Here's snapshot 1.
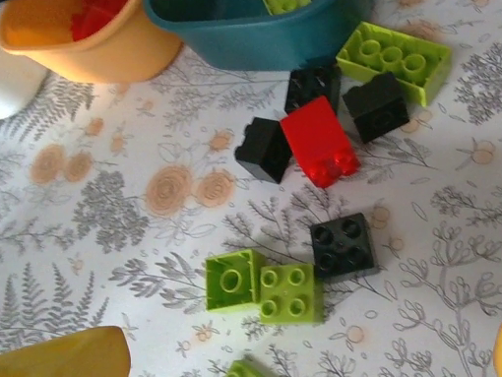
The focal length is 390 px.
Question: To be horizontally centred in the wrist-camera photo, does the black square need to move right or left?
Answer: Left

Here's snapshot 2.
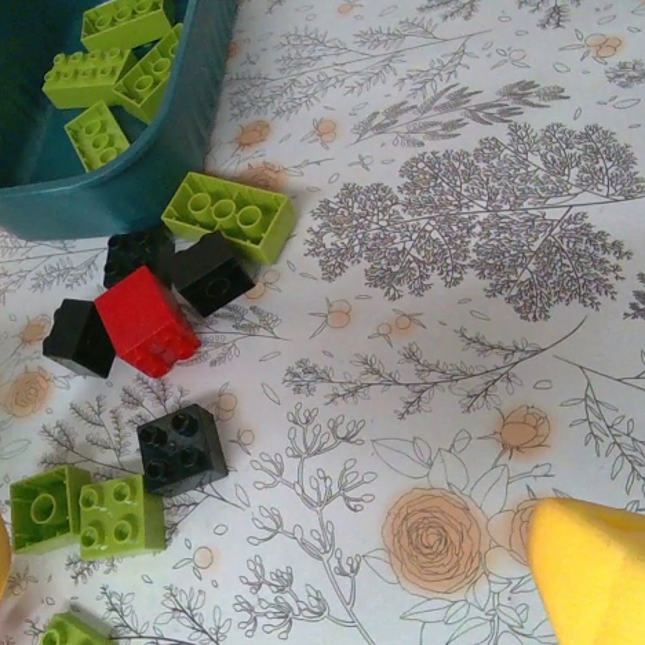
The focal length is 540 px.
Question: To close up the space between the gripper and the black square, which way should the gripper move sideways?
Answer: Left

